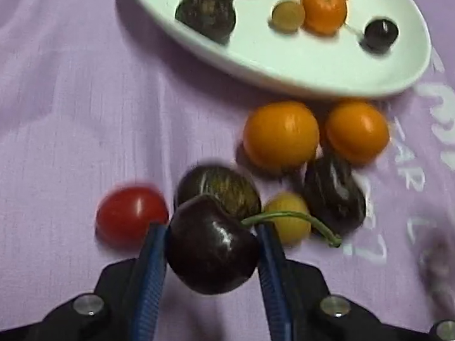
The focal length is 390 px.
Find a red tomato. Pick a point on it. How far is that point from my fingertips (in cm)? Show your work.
Where the fingertips would meet: pixel (209, 234), depth ≈ 13.1 cm
Red tomato: pixel (127, 212), depth ≈ 15.9 cm
Ahead = object depth − fingertip depth = 15.9 − 13.1 = 2.8 cm
Right of the fingertips ≈ -3.5 cm
Down from the fingertips ≈ -0.1 cm
Total distance = √(ahead² + right² + down²) = √(2.8² + (-3.5)² + (-0.1)²) = 4.5 cm
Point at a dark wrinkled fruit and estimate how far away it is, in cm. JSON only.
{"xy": [334, 198], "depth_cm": 17.7}
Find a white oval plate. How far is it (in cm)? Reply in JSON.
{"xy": [299, 63], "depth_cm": 26.3}
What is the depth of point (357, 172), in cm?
22.5
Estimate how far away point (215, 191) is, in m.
0.17
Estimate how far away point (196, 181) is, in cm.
17.8
